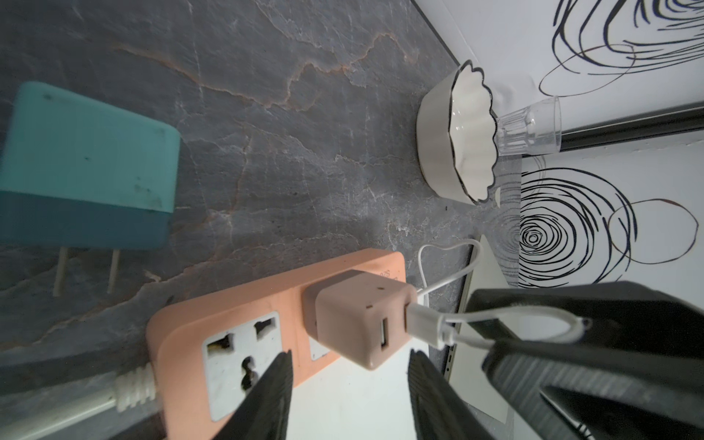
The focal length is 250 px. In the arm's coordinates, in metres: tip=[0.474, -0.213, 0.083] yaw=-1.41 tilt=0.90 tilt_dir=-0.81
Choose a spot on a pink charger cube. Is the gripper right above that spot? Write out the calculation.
Pink charger cube: at (362, 316)
Spot straight below the gripper: (290, 329)
Gap right in the picture ~ 0.006 m
Gap up in the picture ~ 0.015 m
Picture right, in the arm's axes = (cos(yaw), sin(yaw)) = (cos(-1.41), sin(-1.41)) = (0.160, -0.987)
Picture up, in the arm's axes = (-sin(yaw), cos(yaw)) = (0.987, 0.160)
Move = gap right * picture right + gap up * picture up = 0.006 * (0.160, -0.987) + 0.015 * (0.987, 0.160) = (0.016, -0.004) m
New position = tip + move = (0.474, -0.213) + (0.016, -0.004) = (0.490, -0.217) m
Length of the move = sqrt(0.016**2 + (-0.004)**2) = 0.016 m
Lined up (within 0.02 m)? 0.016 < 0.02, so yes
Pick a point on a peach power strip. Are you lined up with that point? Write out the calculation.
Peach power strip: at (177, 335)
Spot straight below the gripper: (290, 329)
Gap right in the picture ~ -0.047 m
Gap up in the picture ~ 0.012 m (measured in the arm's xy plane; from this camera angle, the point appears below the landing spot)
Picture right, in the arm's axes = (cos(yaw), sin(yaw)) = (cos(-1.41), sin(-1.41)) = (0.160, -0.987)
Picture up, in the arm's axes = (-sin(yaw), cos(yaw)) = (0.987, 0.160)
Move = gap right * picture right + gap up * picture up = -0.047 * (0.160, -0.987) + 0.012 * (0.987, 0.160) = (0.004, 0.048) m
New position = tip + move = (0.474, -0.213) + (0.004, 0.048) = (0.478, -0.165) m
Length of the move = sqrt(0.004**2 + 0.048**2) = 0.048 m
Lined up (within 0.02 m)? 0.048 >= 0.02, so no
